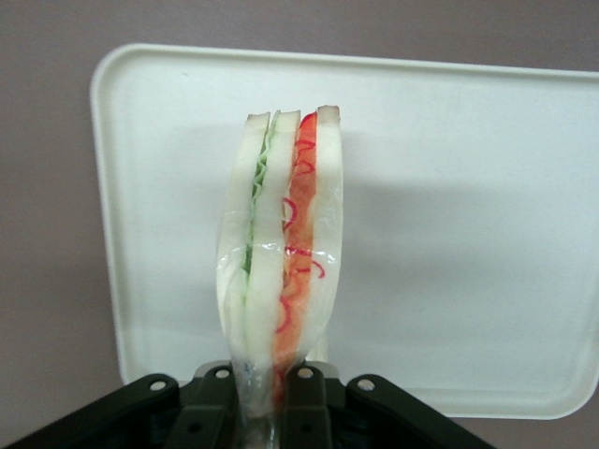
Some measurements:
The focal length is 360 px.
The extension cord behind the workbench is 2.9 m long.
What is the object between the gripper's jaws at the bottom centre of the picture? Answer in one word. Sandwich
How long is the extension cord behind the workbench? 2.9 m long
Estimate depth: the tray at column 468, row 207. 10.1in
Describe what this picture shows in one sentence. A black gripper holds a sandwich in clear wrapping above a white tray on a greyish-brown surface.
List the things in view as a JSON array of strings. ["wrapped sandwich", "white tray", "black gripper"]
Please report the distance between the lens and point column 44, row 62. 9.0in
